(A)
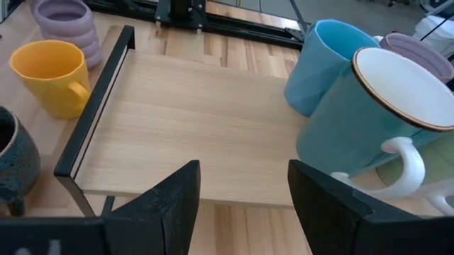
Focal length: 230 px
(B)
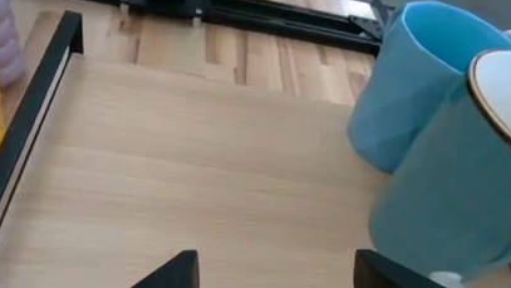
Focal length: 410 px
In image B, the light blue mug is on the right.
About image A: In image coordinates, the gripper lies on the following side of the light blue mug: left.
